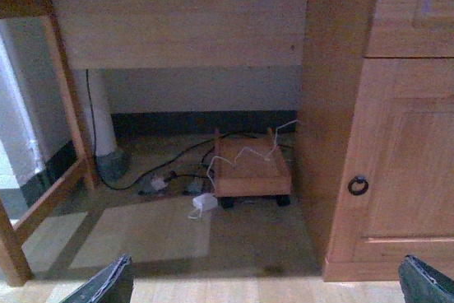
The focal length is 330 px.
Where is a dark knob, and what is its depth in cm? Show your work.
Pixel: (358, 179)
Edge pixels: (351, 193), (365, 178)
Apparent size = √((365 - 351)² + (193 - 178)²) = 21 px
Actual size ≈ 4.3 cm
Depth = focal length × actual size / apparent size = 330 × 4.3 / 21 = 67.6 cm
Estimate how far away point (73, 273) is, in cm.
87.2
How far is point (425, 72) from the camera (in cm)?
58.0
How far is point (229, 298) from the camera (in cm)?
79.9
